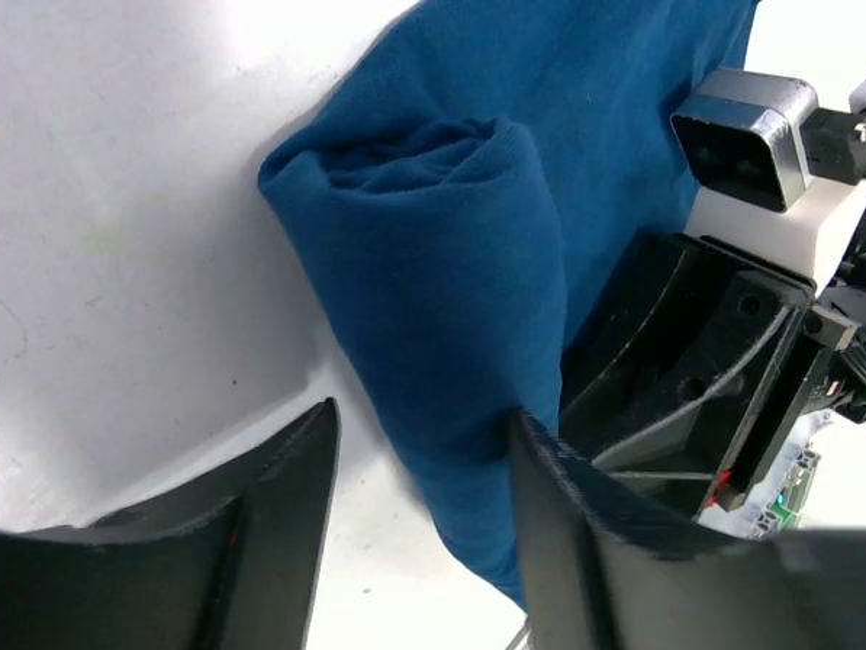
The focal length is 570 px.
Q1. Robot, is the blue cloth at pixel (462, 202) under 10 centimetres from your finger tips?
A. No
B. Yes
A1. B. Yes

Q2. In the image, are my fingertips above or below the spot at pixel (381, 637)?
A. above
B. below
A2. A. above

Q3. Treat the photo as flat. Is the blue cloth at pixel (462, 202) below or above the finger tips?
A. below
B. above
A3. B. above

